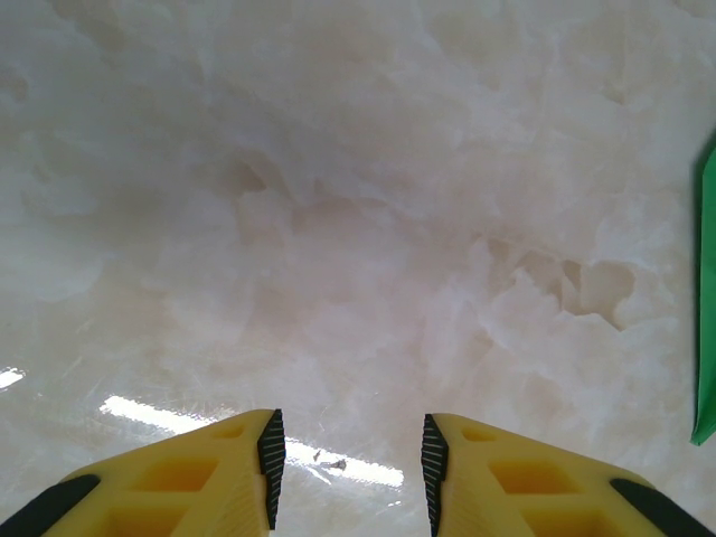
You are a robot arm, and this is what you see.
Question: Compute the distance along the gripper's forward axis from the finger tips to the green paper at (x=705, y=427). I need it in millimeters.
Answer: About 93 millimeters.

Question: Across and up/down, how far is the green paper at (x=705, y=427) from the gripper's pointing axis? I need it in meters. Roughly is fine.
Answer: The gripper should go 0.18 meters right and 0.09 meters down.

